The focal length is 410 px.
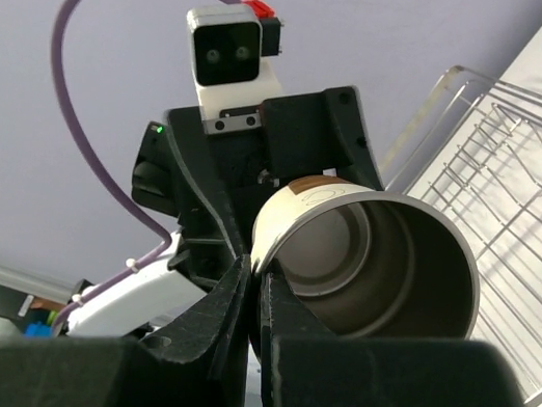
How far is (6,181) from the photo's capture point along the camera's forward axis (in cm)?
69.2

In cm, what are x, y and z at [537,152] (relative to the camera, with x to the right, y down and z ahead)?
(34.2, -6.6, 51.8)

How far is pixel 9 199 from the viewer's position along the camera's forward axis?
2.325 ft

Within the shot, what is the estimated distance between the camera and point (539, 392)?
0.970ft

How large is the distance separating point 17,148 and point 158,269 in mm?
435

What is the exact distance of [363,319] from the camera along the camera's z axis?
17.3cm

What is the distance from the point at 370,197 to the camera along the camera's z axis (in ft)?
0.411

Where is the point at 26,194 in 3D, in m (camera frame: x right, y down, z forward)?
(-0.426, -0.015, 0.706)

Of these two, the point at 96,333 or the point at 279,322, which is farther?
the point at 96,333

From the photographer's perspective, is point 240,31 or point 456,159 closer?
point 240,31

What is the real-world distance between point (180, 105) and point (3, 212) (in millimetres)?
380

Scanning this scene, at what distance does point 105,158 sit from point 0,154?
6.67 inches

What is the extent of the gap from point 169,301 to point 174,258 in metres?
0.058

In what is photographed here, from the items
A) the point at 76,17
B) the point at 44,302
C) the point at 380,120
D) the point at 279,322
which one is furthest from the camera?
the point at 44,302

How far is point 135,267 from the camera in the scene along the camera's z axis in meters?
0.429

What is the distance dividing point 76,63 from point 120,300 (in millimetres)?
388

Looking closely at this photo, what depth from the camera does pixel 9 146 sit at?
66.5 cm

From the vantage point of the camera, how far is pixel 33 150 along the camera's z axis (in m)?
0.669

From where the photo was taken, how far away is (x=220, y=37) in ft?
0.796

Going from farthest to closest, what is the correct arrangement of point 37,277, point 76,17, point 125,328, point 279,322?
1. point 37,277
2. point 76,17
3. point 125,328
4. point 279,322

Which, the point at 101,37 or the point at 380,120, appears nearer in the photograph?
the point at 101,37

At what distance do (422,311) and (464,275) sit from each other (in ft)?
0.088

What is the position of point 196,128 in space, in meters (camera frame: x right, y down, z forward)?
(-0.042, -0.043, 0.233)
